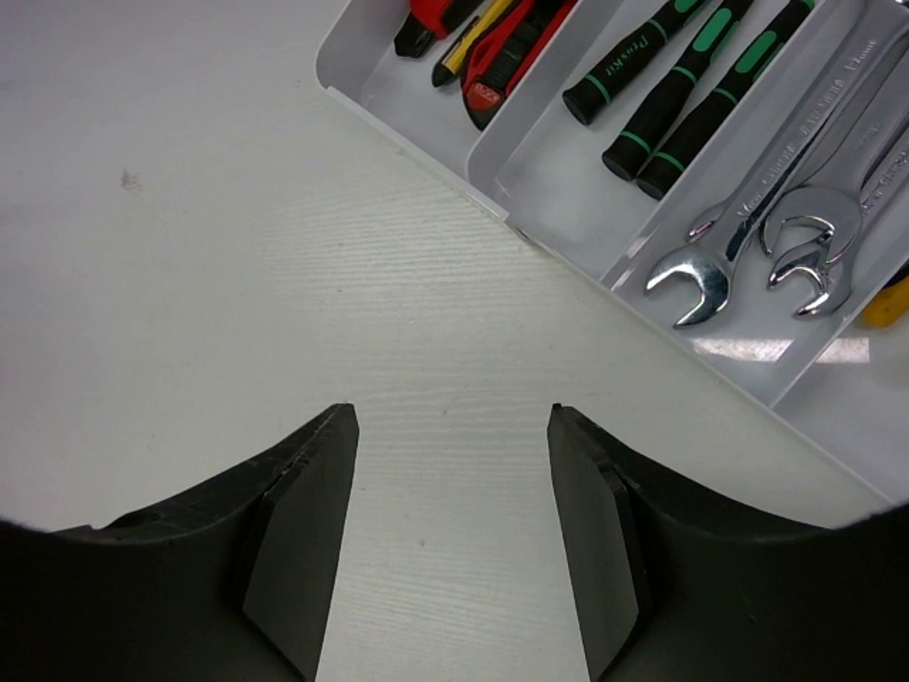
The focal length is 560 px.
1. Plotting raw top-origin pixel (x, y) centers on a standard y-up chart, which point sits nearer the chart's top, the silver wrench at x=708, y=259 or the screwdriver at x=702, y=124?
The silver wrench
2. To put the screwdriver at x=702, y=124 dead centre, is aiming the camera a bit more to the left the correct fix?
No
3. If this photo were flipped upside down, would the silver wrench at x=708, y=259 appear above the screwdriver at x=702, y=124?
Yes
